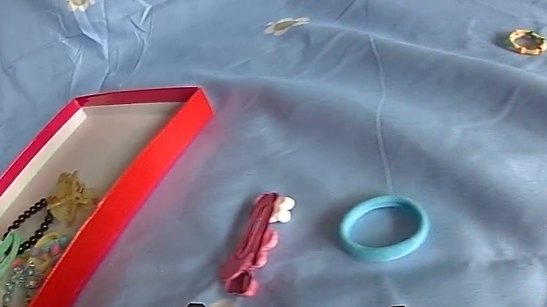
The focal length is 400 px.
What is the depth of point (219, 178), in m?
0.251
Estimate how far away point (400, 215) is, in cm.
18.2
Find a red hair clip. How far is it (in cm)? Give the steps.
Pixel: (255, 243)
Opposite edges: (231, 294), (278, 194)
Apparent span = √((278 - 231)² + (294 - 194)²) = 110 px
True span ≈ 5.8 cm
Depth = focal length × true span / apparent span = 400 × 5.8 / 110 = 21.1 cm
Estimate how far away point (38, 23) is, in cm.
47.5
